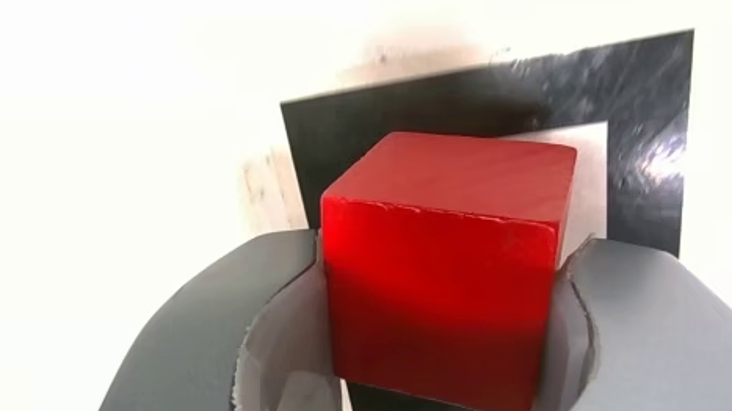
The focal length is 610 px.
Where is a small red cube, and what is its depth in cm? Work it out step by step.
Location: (445, 269)
Opposite edges: (323, 246), (552, 282)
Span in pixels = √((552 − 323)² + (282 − 246)²) = 232 px
True span ≈ 4.0 cm
Distance from the camera = focal length × true span / span in pixels = 610 × 4.0 / 232 = 10.5 cm
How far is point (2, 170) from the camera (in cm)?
18.2
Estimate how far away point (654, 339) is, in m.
0.078
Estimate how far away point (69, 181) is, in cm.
18.0
